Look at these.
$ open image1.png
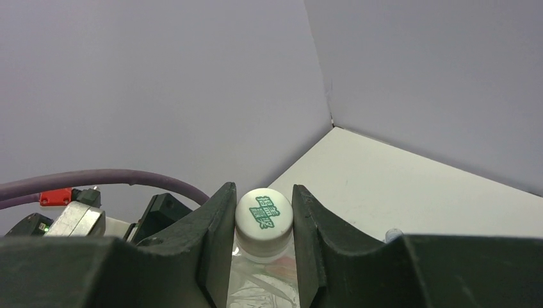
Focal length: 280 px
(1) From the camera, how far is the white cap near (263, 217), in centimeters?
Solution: about 13.2 centimeters
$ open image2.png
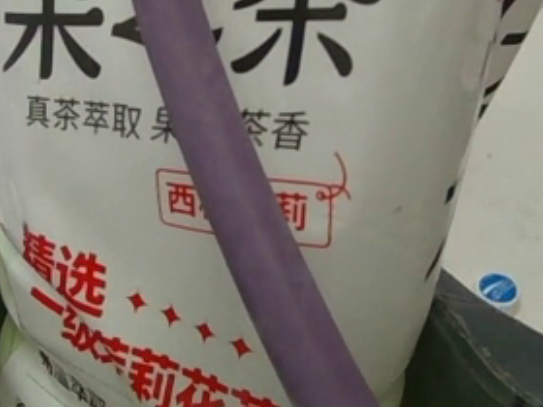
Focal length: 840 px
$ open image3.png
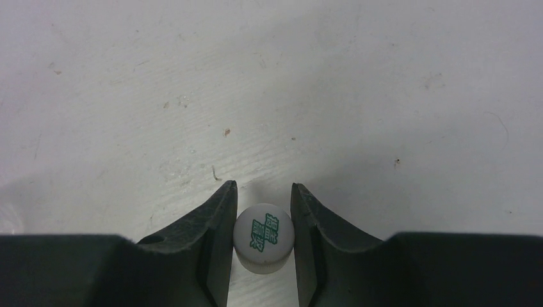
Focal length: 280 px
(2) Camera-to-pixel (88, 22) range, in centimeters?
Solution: about 19.9 centimeters
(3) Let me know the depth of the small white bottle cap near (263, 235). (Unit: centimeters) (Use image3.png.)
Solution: about 12.3 centimeters
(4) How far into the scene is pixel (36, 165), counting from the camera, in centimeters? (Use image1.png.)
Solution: about 48.4 centimeters
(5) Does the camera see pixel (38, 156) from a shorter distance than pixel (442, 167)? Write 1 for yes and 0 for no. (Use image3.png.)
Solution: 0
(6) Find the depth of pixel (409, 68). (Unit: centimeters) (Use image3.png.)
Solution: about 17.1 centimeters
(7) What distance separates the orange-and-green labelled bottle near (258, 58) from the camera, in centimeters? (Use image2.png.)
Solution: about 8.6 centimeters
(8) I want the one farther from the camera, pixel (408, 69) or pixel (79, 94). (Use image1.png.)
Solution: pixel (408, 69)
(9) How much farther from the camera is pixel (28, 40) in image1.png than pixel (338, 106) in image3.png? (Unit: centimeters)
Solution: 25.2 centimeters
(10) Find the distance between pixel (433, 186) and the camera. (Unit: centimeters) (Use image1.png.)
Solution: about 69.2 centimeters
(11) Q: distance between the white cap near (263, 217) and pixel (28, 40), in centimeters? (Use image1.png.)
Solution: about 51.5 centimeters
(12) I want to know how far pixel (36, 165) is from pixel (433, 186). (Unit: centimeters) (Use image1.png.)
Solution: about 85.2 centimeters
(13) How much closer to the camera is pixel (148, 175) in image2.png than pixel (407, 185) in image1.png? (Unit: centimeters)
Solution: 62.4 centimeters
